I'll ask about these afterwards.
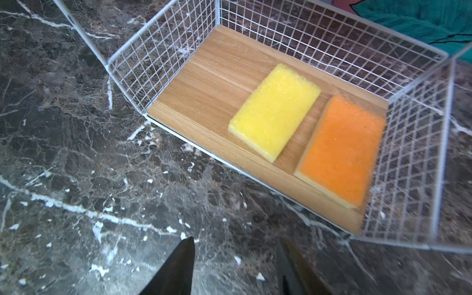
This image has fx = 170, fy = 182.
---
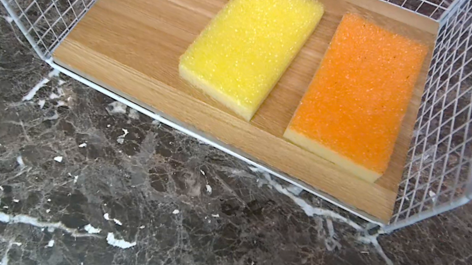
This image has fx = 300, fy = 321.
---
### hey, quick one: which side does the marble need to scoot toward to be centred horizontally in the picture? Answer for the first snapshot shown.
right

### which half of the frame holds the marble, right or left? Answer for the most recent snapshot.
left

